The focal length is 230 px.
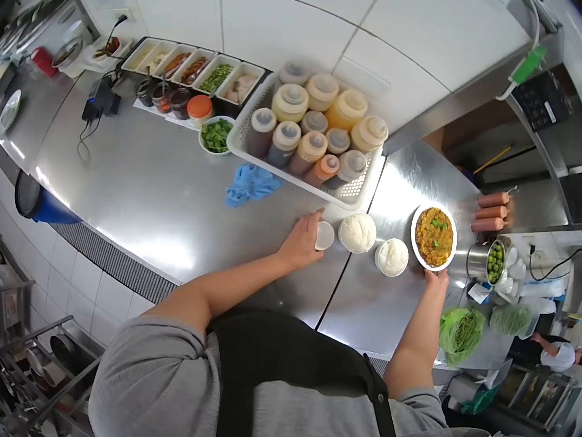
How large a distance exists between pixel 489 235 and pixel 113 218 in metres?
1.433

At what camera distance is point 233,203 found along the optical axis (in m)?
0.572

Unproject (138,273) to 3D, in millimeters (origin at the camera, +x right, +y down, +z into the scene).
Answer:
(-988, 348, 1249)

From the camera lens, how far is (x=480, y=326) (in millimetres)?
677

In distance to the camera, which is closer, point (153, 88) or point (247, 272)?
point (247, 272)

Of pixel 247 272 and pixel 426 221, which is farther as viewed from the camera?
pixel 426 221

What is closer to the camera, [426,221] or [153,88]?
[153,88]

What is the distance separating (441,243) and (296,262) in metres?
0.518

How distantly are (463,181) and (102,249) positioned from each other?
6.772ft

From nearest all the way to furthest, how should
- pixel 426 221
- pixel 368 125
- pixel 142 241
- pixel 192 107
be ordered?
pixel 368 125, pixel 192 107, pixel 142 241, pixel 426 221

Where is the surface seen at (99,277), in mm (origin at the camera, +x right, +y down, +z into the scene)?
(-1333, 402, 1182)

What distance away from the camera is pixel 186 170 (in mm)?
570

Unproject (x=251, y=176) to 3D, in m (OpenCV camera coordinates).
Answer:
(-0.097, -0.102, 0.564)

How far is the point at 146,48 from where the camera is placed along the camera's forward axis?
47.9 cm

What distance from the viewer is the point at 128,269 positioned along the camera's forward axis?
4.027ft

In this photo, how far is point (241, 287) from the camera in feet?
1.377

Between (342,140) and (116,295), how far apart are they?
65.13 inches

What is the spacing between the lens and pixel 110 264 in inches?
47.03

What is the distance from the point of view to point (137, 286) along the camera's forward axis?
1.229m

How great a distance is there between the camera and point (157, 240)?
1.877 ft

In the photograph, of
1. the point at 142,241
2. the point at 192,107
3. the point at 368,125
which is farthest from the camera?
the point at 142,241

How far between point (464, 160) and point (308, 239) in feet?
6.509

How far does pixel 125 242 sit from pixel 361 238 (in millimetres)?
665
